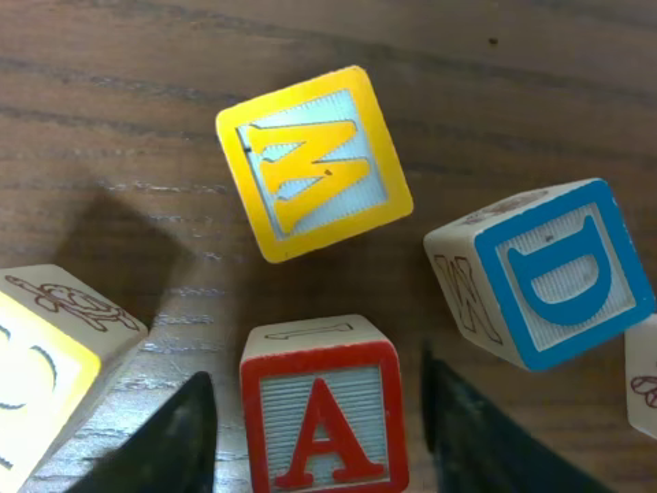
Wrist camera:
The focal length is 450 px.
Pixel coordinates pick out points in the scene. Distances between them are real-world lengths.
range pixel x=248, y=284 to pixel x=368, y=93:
2.2 in.
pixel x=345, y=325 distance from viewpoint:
3.9 in.
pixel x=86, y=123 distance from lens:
4.2 in.
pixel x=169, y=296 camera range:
4.3 in.
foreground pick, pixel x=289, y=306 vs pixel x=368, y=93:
Pixel x=368, y=93.
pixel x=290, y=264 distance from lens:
4.4 in.
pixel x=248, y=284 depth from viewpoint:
4.4 in.
